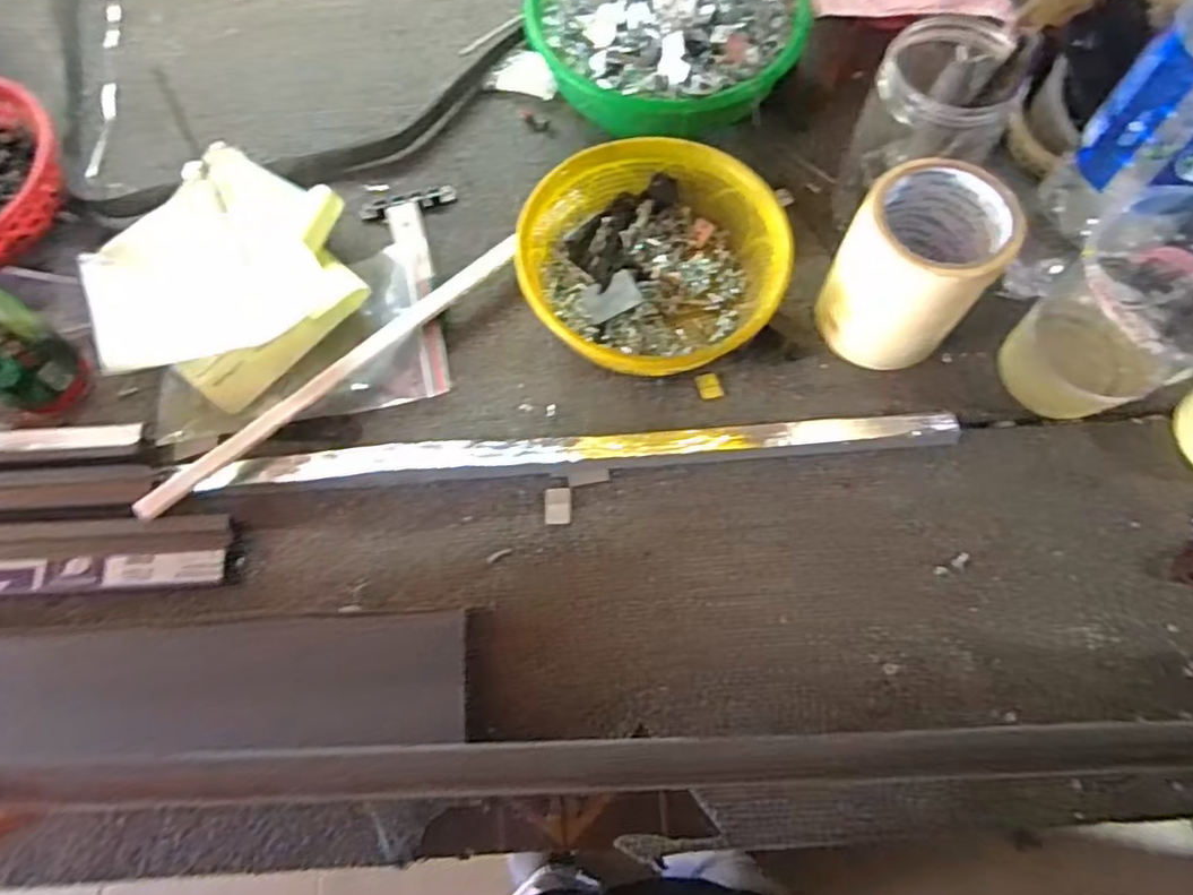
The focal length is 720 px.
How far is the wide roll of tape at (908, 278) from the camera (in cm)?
49.1
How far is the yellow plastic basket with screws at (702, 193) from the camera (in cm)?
53.1
